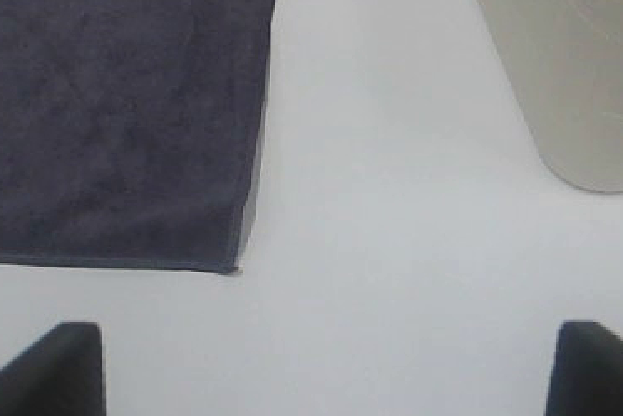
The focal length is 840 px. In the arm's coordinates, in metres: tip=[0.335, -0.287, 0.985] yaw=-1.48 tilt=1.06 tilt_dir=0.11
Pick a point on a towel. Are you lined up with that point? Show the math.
Towel: pixel (25, 61)
Where the gripper would land if it went straight down: below the picture
Error right in the picture: about -0.179 m
Error up in the picture: about 0.317 m
Picture right, in the arm's axes = (cos(yaw), sin(yaw)) = (cos(-1.48), sin(-1.48)) = (0.091, -0.996)
Picture up, in the arm's axes = (-sin(yaw), cos(yaw)) = (0.996, 0.091)
Move = error right * picture right + error up * picture up = -0.179 * (0.091, -0.996) + 0.317 * (0.996, 0.091) = (0.299, 0.207) m
Target = tip + move = (0.335, -0.287) + (0.299, 0.207) = (0.634, -0.080) m
Distance to move = sqrt(0.299^2 + 0.207^2) = 0.364 m
Lined up (within 0.02 m)? 0.364 >= 0.02, so no
